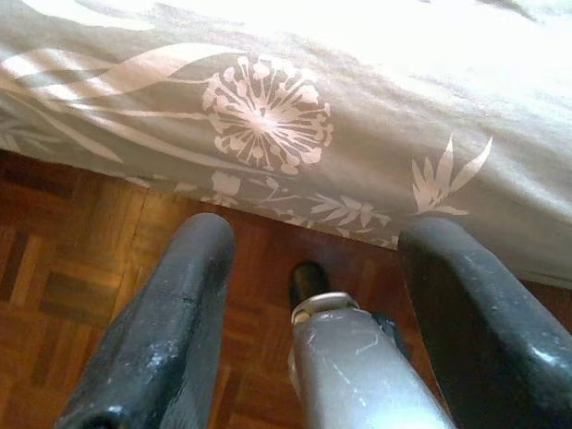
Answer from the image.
Relative to the camera, the wooden floor at (77, 288) sits at a depth of 27.4 inches.
Relative to the camera, point (518, 91) sits at a depth of 8.8 inches.
Relative to the camera, point (56, 315) sits at a depth of 27.4 inches.
Relative to the camera, point (168, 276) sits at a depth of 2.7 inches.
Relative to the camera, point (424, 250) sits at a depth of 3.4 inches.
